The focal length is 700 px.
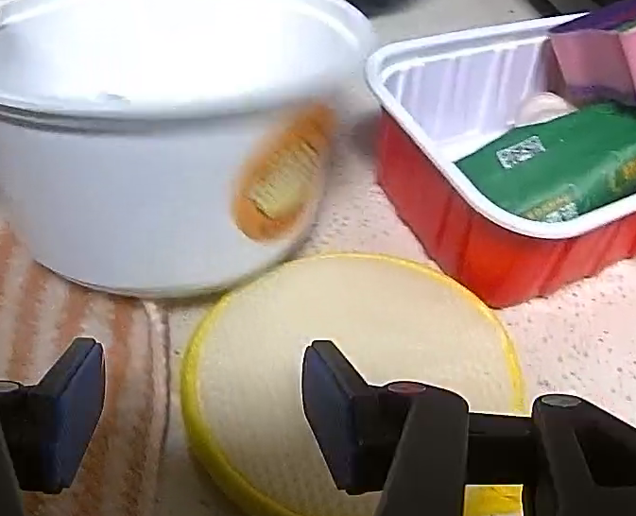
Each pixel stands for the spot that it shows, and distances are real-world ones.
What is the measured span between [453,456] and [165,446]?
0.15 metres

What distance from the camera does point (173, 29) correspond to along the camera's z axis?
0.872 ft

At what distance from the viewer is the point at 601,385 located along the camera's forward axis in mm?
248

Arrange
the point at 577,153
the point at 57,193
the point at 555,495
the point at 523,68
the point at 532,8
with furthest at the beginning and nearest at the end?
the point at 532,8 > the point at 523,68 > the point at 577,153 > the point at 57,193 > the point at 555,495

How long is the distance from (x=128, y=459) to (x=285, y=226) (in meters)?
0.09

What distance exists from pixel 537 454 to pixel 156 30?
0.23 metres

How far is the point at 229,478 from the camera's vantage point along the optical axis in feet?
0.66

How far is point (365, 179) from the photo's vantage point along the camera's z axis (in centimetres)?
30.9

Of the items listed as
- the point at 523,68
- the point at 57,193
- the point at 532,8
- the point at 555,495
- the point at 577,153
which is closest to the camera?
the point at 555,495

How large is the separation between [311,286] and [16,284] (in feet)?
0.35

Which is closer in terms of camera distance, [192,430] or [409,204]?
[192,430]

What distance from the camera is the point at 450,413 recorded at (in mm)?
94

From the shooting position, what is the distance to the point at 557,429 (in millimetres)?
87

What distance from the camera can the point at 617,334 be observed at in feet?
0.87

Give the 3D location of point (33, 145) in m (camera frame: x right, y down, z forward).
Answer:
(-0.081, -0.032, 0.186)

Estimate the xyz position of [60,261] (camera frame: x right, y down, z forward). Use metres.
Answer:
(-0.087, 0.002, 0.226)

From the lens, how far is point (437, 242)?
0.27 meters

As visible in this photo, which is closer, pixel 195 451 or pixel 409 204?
pixel 195 451

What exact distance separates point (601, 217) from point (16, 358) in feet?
0.67

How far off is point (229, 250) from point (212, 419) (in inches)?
2.15

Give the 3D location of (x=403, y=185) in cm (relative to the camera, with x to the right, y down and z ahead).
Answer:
(3.4, -2.8, 27.9)

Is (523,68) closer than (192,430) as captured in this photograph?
No

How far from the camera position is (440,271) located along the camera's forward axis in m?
0.27
